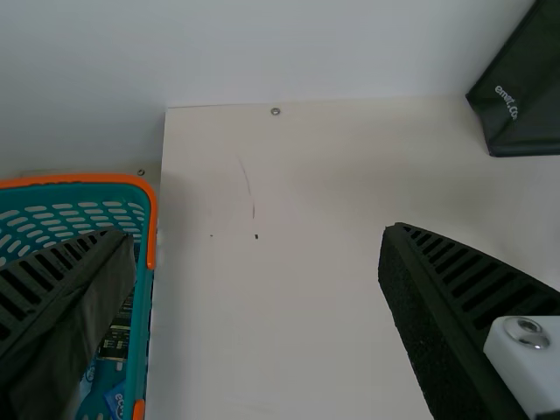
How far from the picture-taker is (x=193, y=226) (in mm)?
445

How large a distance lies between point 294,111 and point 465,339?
49.4 cm

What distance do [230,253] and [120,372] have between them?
0.834ft

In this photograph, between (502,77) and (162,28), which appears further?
(502,77)

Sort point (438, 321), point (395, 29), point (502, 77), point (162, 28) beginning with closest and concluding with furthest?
1. point (438, 321)
2. point (162, 28)
3. point (395, 29)
4. point (502, 77)

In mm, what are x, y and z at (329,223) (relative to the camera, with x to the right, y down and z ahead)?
(65, 25, 452)

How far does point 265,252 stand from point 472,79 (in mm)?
427

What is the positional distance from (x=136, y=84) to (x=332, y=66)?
0.921 ft

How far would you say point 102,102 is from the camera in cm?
50.5

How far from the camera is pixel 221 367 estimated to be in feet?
1.227

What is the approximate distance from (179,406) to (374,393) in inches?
8.18

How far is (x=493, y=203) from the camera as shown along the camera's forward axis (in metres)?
0.472

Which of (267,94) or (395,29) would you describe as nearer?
(395,29)

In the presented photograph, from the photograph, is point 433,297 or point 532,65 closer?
point 433,297

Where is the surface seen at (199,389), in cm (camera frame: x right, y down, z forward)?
(-8.6, 19.9, 36.4)

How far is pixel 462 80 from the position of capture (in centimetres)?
53.7

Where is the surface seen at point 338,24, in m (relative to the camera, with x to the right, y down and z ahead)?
(0.074, -0.228, 0.431)

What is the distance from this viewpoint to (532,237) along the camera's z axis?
0.451m

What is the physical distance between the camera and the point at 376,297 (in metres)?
0.411

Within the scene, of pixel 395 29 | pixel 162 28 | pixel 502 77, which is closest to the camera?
pixel 162 28

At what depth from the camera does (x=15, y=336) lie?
69 millimetres

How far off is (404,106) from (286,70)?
20.2 centimetres

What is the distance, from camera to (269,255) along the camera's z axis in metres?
0.431
